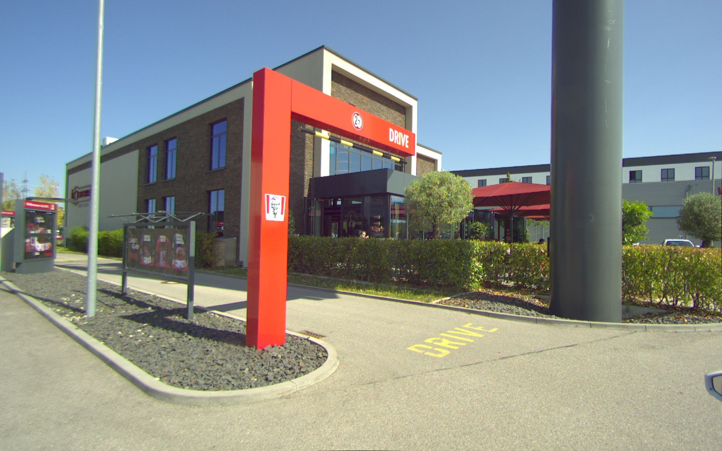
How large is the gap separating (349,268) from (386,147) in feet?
17.1

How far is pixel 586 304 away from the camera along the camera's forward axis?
672 cm

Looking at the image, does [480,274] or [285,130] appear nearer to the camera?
[285,130]

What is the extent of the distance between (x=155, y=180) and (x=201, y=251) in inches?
309

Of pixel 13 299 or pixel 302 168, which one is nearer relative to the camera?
pixel 13 299

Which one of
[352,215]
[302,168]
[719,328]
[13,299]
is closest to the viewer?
[719,328]

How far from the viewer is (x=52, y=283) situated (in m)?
9.04

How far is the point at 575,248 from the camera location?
6.87 m

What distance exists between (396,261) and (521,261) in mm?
3117

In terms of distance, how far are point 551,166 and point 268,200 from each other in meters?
5.66

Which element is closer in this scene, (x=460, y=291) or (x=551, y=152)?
(x=551, y=152)

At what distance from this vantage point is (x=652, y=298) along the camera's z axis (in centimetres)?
762

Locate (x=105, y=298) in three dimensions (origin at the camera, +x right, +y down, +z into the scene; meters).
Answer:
(-5.06, 1.32, 7.26)

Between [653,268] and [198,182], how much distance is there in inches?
646

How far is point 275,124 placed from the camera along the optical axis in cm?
452

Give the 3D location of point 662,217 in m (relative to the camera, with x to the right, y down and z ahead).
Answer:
(28.70, -0.98, 35.60)

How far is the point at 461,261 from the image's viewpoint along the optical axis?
904cm

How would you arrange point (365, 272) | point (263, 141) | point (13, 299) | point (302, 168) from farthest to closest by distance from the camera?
point (302, 168) > point (365, 272) > point (13, 299) > point (263, 141)

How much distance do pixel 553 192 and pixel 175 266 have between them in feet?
23.4

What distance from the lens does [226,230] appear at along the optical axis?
15.0 meters

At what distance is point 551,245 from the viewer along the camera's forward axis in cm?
731

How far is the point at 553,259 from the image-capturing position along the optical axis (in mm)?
7264

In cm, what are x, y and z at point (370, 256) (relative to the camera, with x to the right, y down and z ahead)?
(20, 76, 1025)
